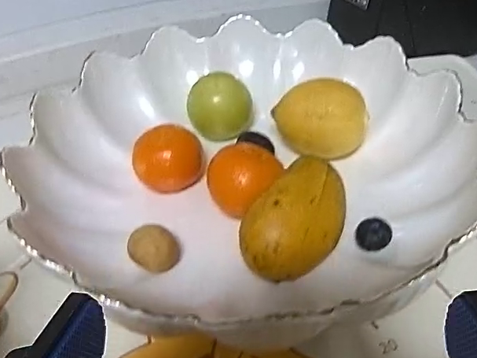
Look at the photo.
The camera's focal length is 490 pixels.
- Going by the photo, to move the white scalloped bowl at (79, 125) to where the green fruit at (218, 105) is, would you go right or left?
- right
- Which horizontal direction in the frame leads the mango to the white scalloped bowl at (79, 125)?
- left
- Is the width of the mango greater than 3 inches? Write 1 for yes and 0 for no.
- 0
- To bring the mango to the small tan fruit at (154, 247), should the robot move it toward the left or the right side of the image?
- left
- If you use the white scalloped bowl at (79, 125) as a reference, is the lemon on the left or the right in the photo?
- right
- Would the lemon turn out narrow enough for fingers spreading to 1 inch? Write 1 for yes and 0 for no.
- 0
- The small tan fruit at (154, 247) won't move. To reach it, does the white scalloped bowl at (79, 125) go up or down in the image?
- down
